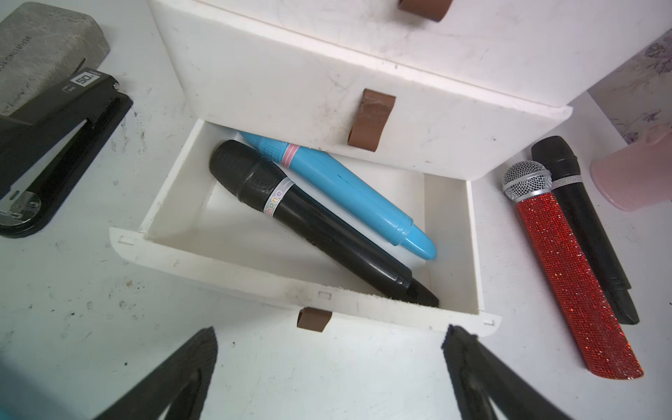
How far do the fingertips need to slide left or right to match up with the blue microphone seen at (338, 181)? 0.2 inches right
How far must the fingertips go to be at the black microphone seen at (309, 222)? 4.6 inches
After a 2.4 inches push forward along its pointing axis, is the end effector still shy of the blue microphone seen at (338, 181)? yes
